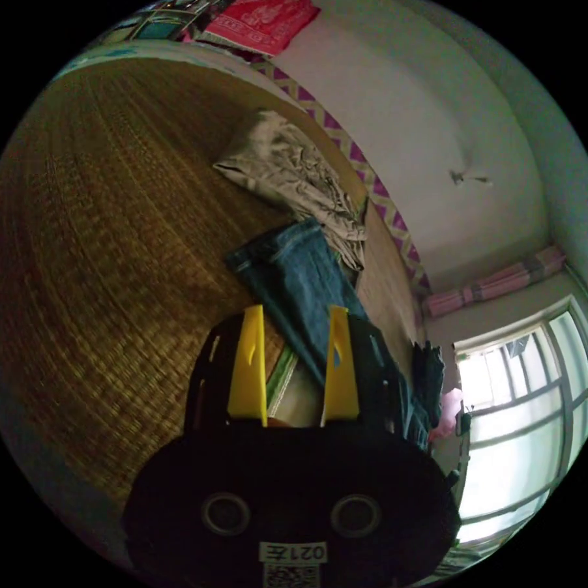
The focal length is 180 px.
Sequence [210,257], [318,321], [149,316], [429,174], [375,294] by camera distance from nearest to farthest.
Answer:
[149,316] < [210,257] < [318,321] < [375,294] < [429,174]

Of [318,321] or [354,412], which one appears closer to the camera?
[354,412]

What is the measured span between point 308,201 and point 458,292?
7.658 ft

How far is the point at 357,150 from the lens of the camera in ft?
4.92

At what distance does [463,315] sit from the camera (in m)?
1.59

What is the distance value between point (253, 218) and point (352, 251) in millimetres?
348

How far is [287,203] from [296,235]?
74mm

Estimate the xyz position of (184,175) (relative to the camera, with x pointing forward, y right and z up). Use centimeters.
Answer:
(21.1, -15.9, 17.4)

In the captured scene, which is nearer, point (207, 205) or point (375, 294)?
point (207, 205)

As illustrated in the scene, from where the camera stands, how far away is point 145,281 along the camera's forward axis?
0.498ft

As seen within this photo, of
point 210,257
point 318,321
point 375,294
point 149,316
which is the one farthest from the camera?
point 375,294

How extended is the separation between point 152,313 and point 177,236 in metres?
0.09

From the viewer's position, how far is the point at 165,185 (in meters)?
0.19

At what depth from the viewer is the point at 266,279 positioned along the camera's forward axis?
26.2 cm

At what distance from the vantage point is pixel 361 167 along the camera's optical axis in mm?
1599

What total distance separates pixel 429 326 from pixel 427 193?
152.0 cm

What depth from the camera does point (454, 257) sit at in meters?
1.70

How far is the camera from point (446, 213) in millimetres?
1504

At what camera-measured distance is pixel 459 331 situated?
1.54 m

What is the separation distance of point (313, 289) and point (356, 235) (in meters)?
0.33

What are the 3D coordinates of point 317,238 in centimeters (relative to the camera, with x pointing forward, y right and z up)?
(38.5, 4.9, 11.8)

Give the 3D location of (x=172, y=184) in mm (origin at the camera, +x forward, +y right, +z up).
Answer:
(195, -164, 149)

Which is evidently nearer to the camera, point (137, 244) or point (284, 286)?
point (137, 244)
